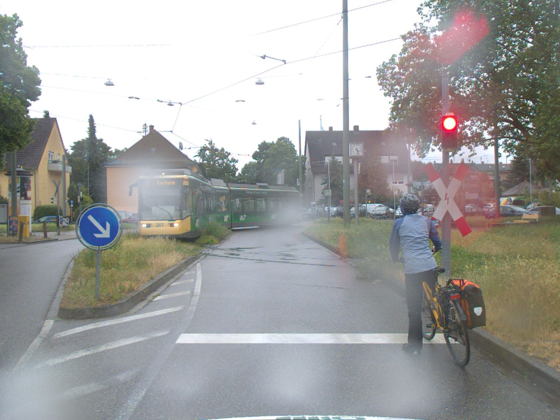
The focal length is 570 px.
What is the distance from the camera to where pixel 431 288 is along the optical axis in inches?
246

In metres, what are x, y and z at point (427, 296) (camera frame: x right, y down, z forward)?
(1.54, 0.85, 5.86)

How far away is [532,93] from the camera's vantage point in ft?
110

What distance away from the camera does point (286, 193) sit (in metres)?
47.5

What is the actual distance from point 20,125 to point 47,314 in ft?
75.4

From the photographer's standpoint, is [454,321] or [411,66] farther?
[411,66]

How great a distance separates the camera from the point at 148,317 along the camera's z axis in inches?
320

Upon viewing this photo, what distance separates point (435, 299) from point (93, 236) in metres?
5.20

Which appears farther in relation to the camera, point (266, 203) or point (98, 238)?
point (266, 203)

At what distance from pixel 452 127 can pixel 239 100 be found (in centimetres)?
1848

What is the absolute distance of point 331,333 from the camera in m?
6.90

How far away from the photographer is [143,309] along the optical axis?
8645 millimetres

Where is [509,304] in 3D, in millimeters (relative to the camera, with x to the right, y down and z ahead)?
(2921, 1151, 7148)

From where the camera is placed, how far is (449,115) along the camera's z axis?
3316 centimetres

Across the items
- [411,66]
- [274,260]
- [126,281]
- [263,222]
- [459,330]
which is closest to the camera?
[459,330]

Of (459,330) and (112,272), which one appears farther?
(112,272)

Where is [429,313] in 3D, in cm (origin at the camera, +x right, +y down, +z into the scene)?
(171, 112, 640)

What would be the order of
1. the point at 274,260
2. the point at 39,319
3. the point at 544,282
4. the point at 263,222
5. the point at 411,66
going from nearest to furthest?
the point at 544,282 < the point at 39,319 < the point at 411,66 < the point at 274,260 < the point at 263,222

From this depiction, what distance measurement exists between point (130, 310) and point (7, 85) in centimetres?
2504

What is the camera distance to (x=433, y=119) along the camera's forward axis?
3343 centimetres

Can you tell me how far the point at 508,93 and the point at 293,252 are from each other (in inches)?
837

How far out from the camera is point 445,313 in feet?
18.9

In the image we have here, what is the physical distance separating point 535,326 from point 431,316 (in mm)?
1472
